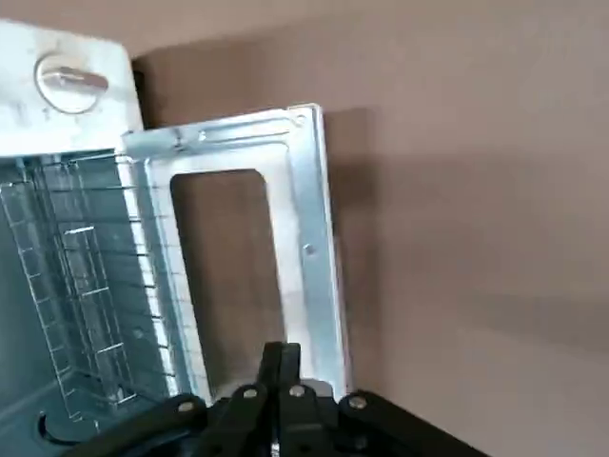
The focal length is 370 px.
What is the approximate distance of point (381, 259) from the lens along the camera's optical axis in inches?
9.85

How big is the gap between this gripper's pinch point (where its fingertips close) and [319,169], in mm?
111

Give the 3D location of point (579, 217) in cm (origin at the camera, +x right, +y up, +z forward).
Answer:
(14.1, 0.7, 18.9)

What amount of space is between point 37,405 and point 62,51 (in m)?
0.338

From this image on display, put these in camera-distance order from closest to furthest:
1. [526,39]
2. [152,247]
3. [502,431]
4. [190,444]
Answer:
[190,444] → [526,39] → [502,431] → [152,247]

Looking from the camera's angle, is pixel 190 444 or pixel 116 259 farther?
pixel 116 259

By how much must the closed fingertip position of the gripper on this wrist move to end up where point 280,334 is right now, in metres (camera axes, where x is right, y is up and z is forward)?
(-0.013, -0.035, 0.159)

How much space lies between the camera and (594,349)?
0.657 ft

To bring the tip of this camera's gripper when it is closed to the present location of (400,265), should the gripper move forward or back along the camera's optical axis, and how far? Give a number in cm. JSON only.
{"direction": "forward", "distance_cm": 8.9}

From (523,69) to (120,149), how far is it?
0.892ft

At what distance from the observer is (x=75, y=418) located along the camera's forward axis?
1.250ft

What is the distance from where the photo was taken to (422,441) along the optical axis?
8.6 centimetres

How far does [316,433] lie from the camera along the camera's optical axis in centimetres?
8.2

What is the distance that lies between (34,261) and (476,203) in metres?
0.394

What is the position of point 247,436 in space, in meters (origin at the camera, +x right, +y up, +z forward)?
(-0.014, -0.050, 0.088)

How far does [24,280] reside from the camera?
35.3 centimetres

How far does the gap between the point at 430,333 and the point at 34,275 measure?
36.8 cm

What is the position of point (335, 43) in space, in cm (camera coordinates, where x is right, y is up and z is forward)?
(1.9, 11.7, 22.9)

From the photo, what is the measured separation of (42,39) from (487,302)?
1.061 feet

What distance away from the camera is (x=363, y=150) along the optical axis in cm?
23.7

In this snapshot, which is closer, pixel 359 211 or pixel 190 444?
pixel 190 444

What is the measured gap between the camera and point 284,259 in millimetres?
251

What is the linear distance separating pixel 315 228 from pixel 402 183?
0.062 m

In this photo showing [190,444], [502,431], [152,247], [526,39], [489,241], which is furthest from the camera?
[152,247]

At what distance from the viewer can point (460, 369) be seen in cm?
24.2

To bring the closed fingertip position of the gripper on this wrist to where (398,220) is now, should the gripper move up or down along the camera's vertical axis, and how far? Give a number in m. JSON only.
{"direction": "up", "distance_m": 0.061}

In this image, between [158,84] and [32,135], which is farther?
[158,84]
